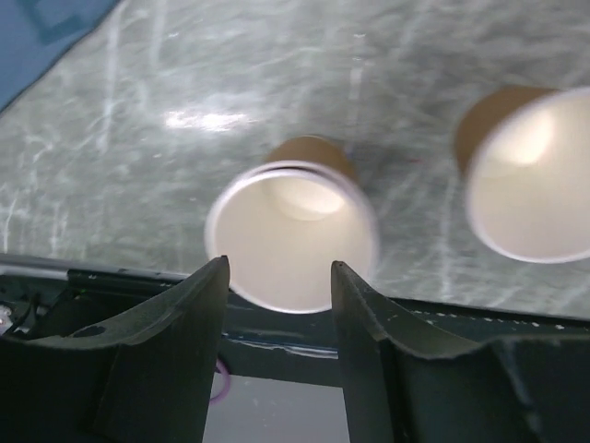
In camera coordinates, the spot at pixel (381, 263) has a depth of 31.1 cm.
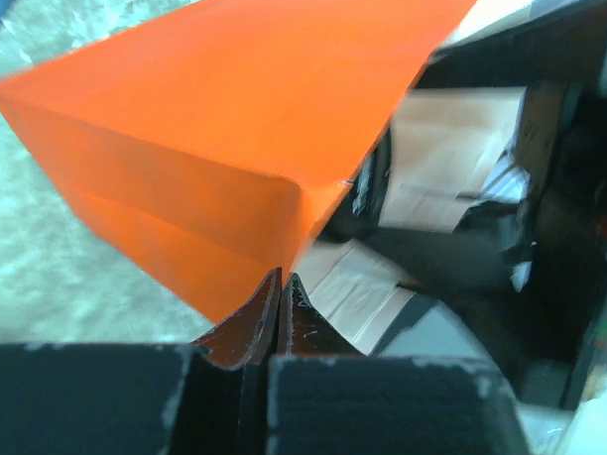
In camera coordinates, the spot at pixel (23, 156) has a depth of 30.1 cm.
